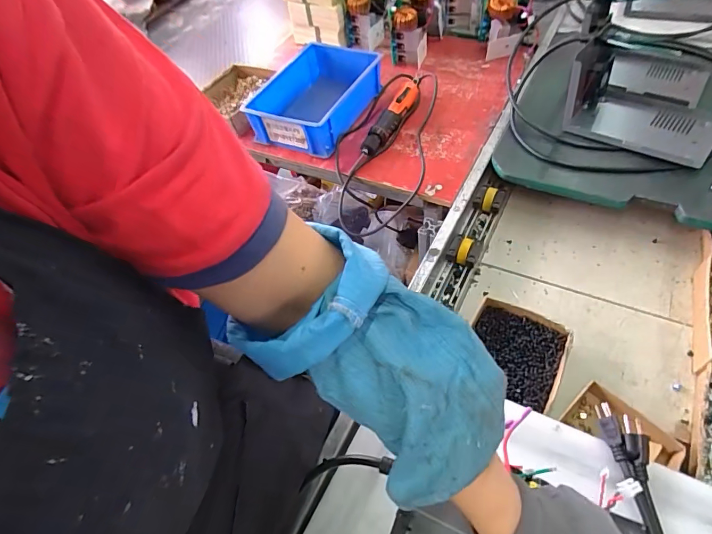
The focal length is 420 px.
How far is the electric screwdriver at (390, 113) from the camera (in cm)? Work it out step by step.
Opposite edges: (418, 81), (365, 156)
Real span across the view ≈ 19.9 cm
Apparent span = √((418 − 365)² + (156 − 81)²) = 92 px
Distance from the camera = focal length × real span / apparent span = 420 × 19.9 / 92 = 90.8 cm
